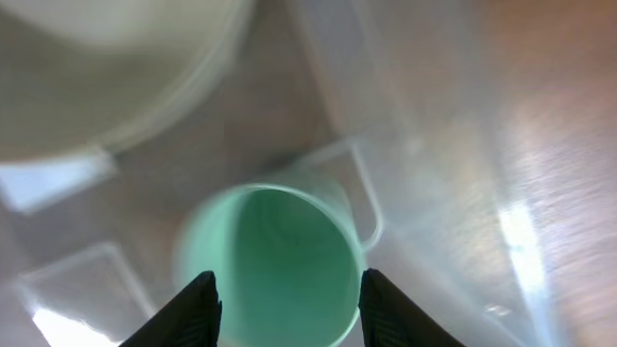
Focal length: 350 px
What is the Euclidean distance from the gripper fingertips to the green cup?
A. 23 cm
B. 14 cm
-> B. 14 cm
